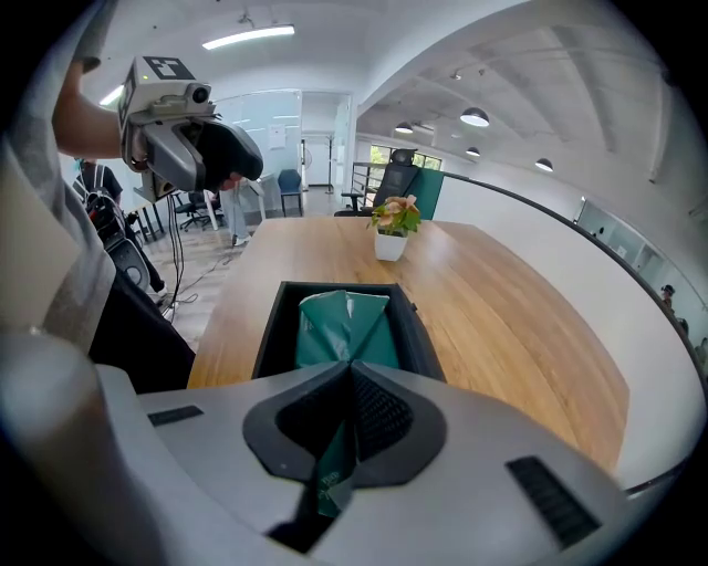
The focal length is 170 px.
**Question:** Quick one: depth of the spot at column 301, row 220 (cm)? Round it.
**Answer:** 57

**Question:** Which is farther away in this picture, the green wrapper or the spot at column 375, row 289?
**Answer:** spot at column 375, row 289

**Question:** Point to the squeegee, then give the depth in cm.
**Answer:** squeegee not visible

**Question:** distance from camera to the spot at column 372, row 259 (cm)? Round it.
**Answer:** 40

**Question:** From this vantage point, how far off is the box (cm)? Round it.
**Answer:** 13

